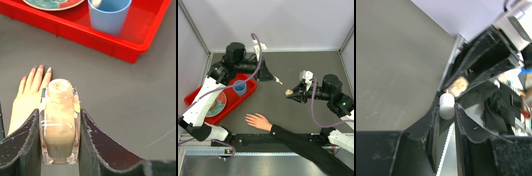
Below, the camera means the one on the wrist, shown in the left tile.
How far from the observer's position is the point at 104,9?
0.52 meters

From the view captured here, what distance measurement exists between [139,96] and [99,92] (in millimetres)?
87

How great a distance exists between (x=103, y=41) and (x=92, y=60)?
5.9cm

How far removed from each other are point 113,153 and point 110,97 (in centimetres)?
41.3

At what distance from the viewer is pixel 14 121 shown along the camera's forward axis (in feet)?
1.42

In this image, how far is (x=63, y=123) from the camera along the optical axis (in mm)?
108

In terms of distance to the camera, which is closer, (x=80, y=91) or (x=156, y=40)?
(x=80, y=91)

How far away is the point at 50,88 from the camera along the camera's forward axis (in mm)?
110

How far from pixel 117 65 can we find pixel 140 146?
19.0 cm

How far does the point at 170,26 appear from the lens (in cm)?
59.8

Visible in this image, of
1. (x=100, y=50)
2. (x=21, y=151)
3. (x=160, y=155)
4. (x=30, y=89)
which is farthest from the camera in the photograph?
(x=100, y=50)

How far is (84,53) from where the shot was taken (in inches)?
21.79

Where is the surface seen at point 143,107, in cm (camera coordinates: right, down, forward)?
(11.7, 4.1, 48.7)

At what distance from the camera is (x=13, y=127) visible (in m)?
0.42

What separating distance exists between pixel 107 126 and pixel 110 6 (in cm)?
26.7

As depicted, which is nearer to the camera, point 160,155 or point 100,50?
point 160,155

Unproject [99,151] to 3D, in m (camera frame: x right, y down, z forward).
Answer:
(0.004, 0.024, 0.087)

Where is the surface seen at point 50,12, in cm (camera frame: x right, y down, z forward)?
(-10.4, -20.6, 60.8)

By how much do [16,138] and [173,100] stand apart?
45.3 cm

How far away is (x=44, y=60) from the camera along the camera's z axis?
0.54m

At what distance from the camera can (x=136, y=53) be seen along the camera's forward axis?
490mm

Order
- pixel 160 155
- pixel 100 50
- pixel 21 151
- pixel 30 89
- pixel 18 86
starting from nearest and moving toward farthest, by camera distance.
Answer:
pixel 21 151, pixel 160 155, pixel 30 89, pixel 18 86, pixel 100 50

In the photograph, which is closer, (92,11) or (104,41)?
(92,11)
